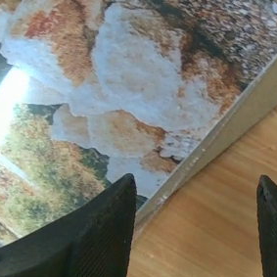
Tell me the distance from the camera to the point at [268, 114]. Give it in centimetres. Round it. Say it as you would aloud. twenty-one centimetres
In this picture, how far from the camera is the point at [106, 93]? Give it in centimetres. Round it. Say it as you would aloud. twenty-one centimetres
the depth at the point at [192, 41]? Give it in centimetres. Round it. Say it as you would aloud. twenty-one centimetres
